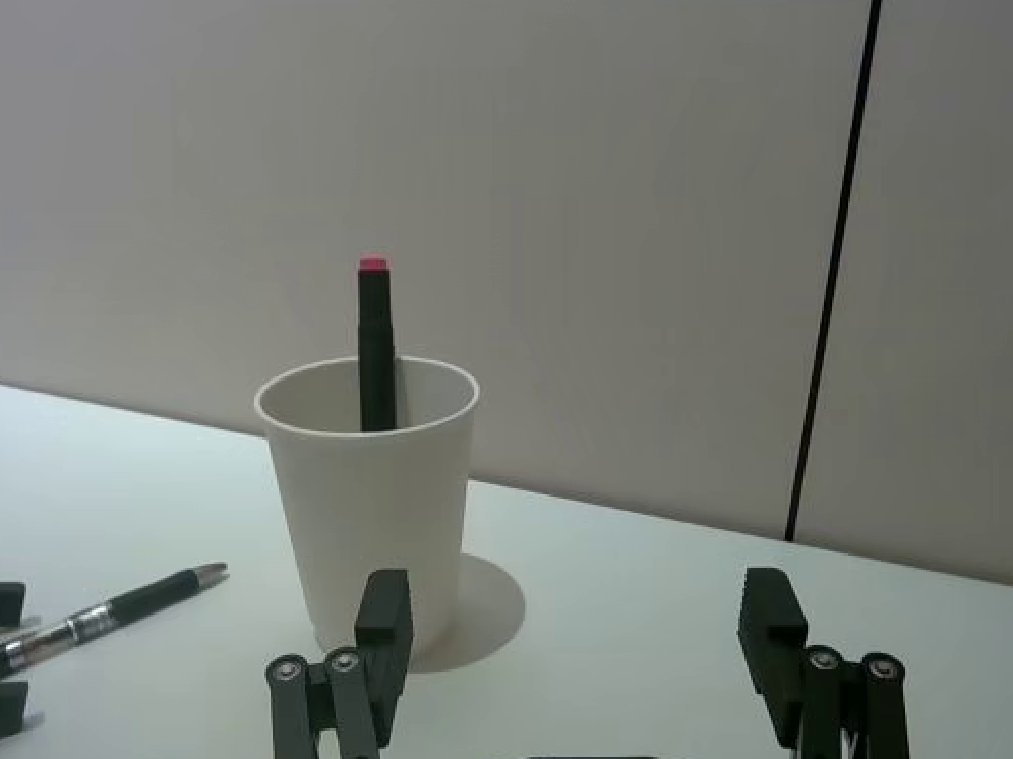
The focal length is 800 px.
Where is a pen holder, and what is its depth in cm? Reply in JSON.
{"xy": [371, 497], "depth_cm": 29.0}
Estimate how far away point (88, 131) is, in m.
0.509
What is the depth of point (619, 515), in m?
0.455
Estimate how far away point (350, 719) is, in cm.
14.1
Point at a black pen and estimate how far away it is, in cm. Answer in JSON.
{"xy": [9, 658], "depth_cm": 32.7}
